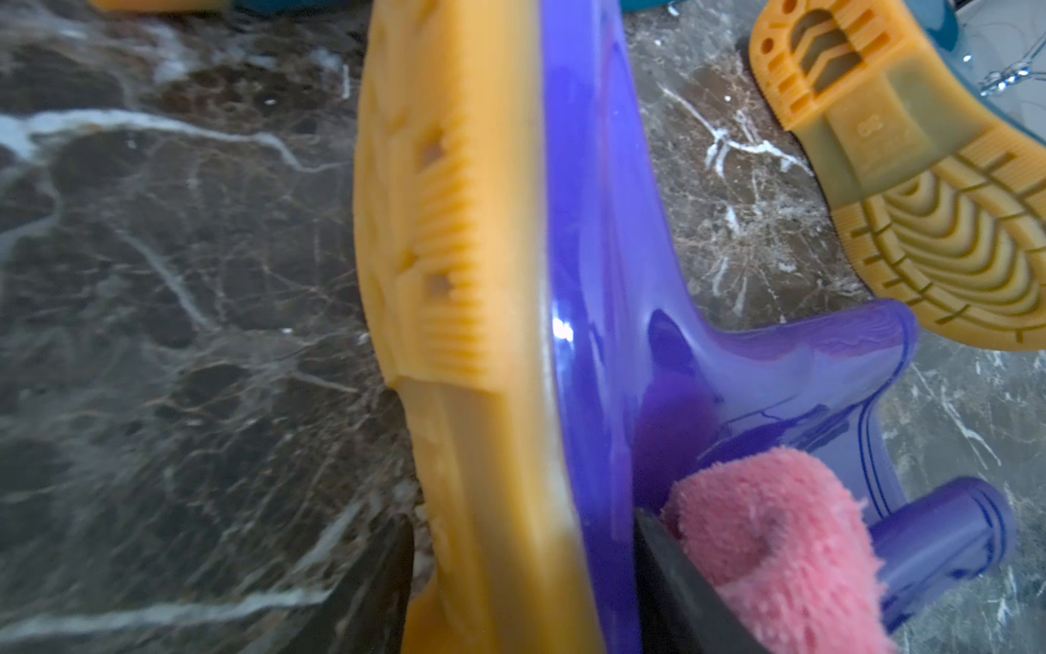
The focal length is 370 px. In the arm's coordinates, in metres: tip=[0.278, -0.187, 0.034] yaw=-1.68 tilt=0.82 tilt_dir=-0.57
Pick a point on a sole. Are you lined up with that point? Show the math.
Sole: at (931, 175)
Going straight down, the gripper lands at: (518, 533)
Error right in the image ≈ 0.231 m
Error up in the image ≈ 0.146 m
Image right, in the arm's axes = (cos(yaw), sin(yaw)) = (cos(-1.68), sin(-1.68)) = (-0.109, -0.994)
Image up, in the arm's axes = (-sin(yaw), cos(yaw)) = (0.994, -0.109)
Move = error right × image right + error up × image up = 0.231 × (-0.109, -0.994) + 0.146 × (0.994, -0.109) = (0.120, -0.246) m
Target = tip + move = (0.278, -0.187) + (0.120, -0.246) = (0.398, -0.433) m
Length of the move = √(0.120² + (-0.246)²) = 0.274 m
Lined up (within 0.02 m)? 0.274 ≥ 0.02, so no
